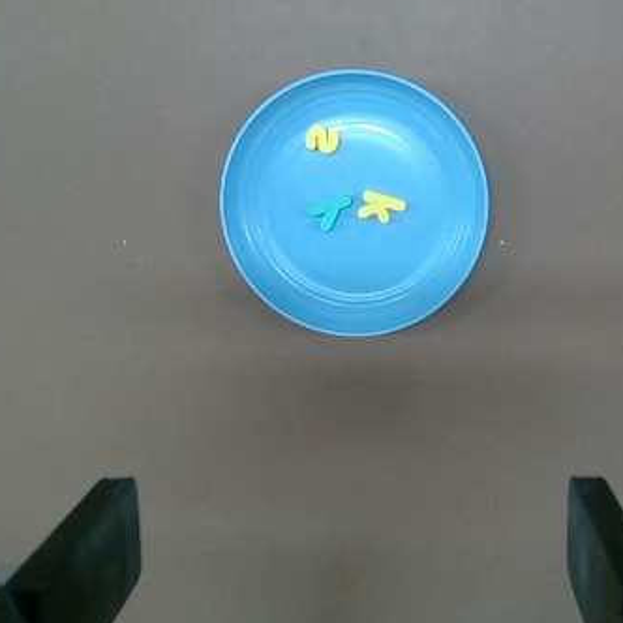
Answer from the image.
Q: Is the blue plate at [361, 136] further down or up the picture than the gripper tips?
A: Up.
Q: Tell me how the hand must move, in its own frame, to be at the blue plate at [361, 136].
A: Left 21 mm, up 90 mm, forward 391 mm.
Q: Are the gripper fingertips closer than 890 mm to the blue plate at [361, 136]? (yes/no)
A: Yes.
